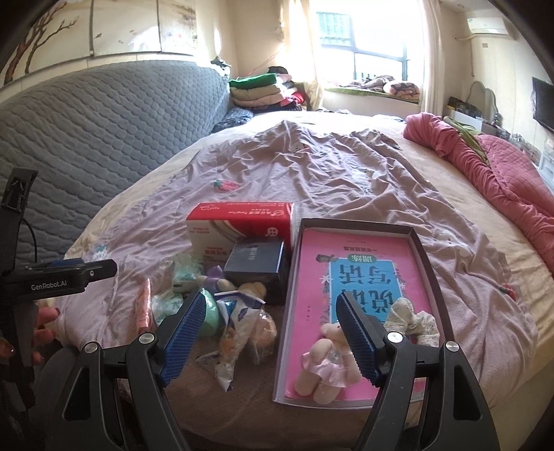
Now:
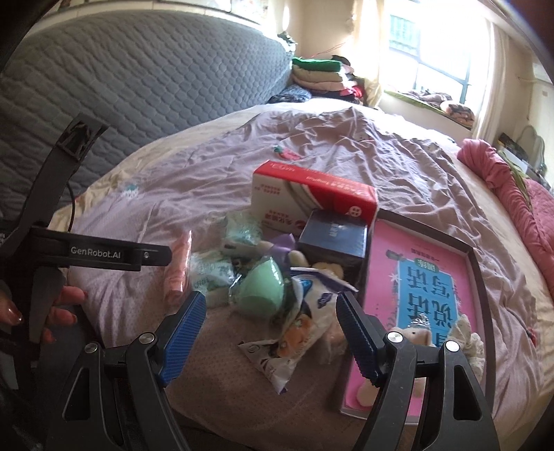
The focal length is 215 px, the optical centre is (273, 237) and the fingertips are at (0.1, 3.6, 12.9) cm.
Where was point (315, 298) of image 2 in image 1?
[237, 314]
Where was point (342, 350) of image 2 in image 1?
[270, 351]
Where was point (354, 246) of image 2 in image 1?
[270, 264]
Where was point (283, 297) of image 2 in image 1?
[217, 318]
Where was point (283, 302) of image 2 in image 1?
[219, 321]
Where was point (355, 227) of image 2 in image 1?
[272, 246]
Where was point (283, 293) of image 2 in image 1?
[216, 314]
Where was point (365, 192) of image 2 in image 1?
[281, 211]
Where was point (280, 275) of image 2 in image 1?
[212, 301]
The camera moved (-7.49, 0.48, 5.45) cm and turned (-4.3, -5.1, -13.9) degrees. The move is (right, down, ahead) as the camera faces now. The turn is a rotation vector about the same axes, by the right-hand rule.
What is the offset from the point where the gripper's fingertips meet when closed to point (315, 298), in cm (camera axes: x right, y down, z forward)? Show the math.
In image 1: (237, 314)
Lens distortion: too large to triangulate
Depth ≈ 18.2 cm
Right of the camera ≈ 3.8 cm
Down from the camera ≈ 5.4 cm
Offset = (right, down, depth) − fingertips = (3.8, 5.4, 18.2) − (0.1, 3.6, 12.9) = (3.7, 1.8, 5.3) cm
Between the fingers? no
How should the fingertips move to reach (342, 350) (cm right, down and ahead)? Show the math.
In image 1: (270, 351)
Lens distortion: too large to triangulate
Depth ≈ 16.8 cm
Right of the camera ≈ 6.3 cm
Down from the camera ≈ 10.2 cm
Offset = (right, down, depth) − fingertips = (6.3, 10.2, 16.8) − (0.1, 3.6, 12.9) = (6.2, 6.6, 3.9) cm
Between the fingers? no
